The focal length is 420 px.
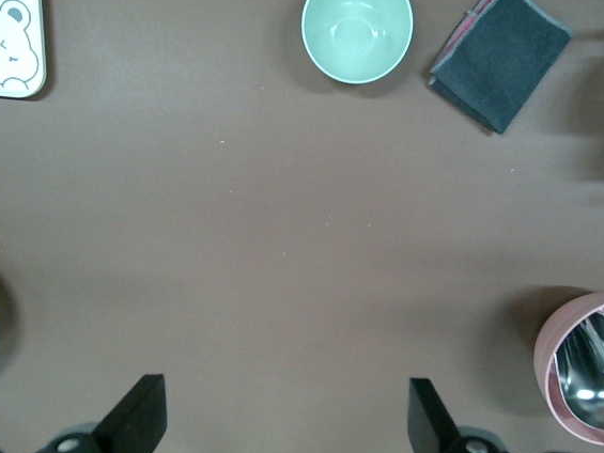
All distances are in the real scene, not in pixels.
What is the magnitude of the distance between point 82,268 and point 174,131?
22.5 centimetres

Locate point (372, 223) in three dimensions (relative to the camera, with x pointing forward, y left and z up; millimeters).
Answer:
(537, -92, 3)

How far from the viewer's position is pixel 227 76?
0.509 m

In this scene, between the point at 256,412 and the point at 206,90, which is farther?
the point at 256,412

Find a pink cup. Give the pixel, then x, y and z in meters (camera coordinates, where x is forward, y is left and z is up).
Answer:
(551, 355), at (0.477, -0.299, -0.154)

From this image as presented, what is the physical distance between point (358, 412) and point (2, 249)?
0.539m

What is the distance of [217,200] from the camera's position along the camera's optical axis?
538 millimetres

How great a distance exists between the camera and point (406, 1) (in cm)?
43.9

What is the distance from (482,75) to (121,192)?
468 mm

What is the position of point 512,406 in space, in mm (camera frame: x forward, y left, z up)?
(578, -305, -261)

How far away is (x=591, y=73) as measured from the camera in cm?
49.0

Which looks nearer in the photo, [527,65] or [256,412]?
[527,65]

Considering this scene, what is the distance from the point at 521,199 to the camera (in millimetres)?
523

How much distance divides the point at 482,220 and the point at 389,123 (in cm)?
17.6

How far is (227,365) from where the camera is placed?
1.912ft

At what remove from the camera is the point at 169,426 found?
0.604 meters

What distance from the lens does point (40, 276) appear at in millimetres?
568
